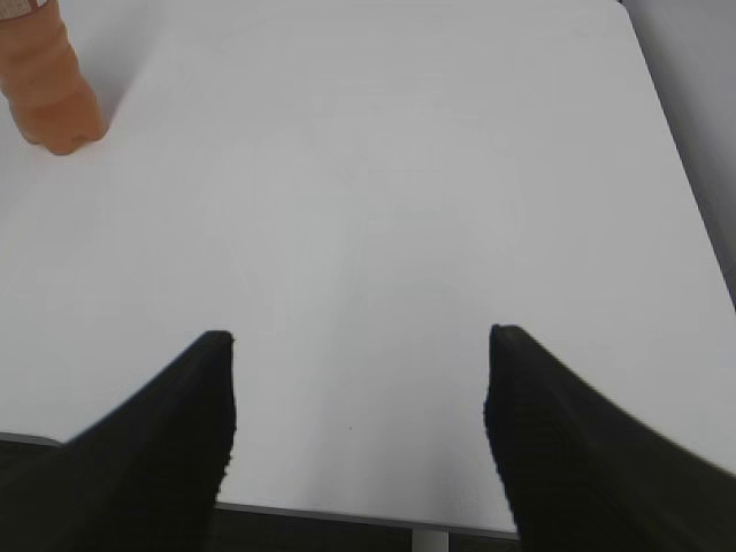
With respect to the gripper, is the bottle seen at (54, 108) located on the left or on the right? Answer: left
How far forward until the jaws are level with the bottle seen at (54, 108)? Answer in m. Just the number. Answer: 0.328
